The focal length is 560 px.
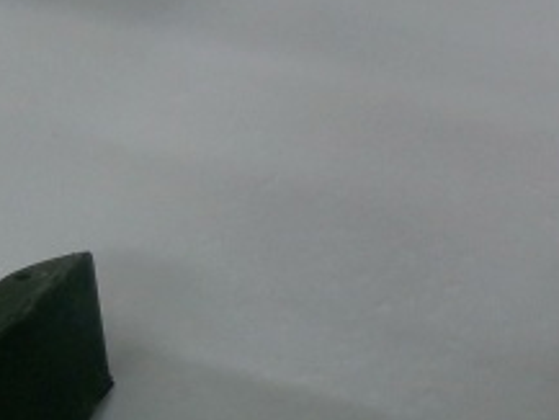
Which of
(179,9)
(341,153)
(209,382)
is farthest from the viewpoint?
(179,9)

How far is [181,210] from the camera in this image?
0.115m

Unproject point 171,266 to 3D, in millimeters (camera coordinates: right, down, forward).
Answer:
(-20, 11, 109)

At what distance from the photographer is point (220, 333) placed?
10.1 centimetres

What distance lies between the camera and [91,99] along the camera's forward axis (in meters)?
0.130

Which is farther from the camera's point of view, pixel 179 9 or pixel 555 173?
pixel 179 9

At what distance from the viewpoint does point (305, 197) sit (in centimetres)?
11.4

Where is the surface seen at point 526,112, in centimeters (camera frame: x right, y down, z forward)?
(5.5, -2.2, 12.1)

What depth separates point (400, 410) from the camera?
9.2 cm

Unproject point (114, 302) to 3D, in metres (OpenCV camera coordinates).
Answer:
(-0.030, 0.017, 0.106)

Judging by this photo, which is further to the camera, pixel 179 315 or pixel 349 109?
pixel 349 109

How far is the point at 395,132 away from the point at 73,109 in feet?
0.234

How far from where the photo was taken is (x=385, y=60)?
0.131 meters

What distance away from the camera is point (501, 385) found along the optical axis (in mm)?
93

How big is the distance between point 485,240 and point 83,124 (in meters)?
0.089

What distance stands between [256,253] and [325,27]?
0.062 metres

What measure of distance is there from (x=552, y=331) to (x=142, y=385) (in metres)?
0.073

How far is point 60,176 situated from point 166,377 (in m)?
0.050

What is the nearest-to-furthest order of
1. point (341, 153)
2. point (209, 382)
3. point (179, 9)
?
point (209, 382), point (341, 153), point (179, 9)

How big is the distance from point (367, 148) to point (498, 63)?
40mm

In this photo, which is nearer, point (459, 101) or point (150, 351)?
point (150, 351)

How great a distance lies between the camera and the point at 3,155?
4.88 inches

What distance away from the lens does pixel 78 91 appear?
0.132 meters
